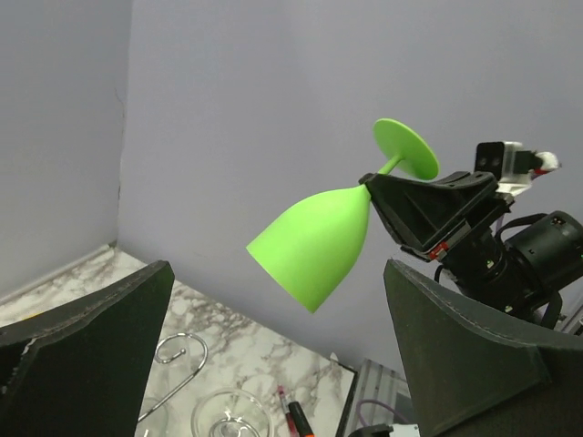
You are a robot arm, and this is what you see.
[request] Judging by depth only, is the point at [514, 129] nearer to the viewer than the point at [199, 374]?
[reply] yes
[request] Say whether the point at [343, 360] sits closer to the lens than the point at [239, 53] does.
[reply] no
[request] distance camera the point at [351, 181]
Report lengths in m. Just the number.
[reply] 0.709
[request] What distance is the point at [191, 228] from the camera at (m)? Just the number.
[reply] 0.902
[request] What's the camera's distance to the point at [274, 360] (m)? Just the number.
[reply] 0.793
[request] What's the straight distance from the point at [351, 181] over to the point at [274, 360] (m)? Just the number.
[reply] 0.426
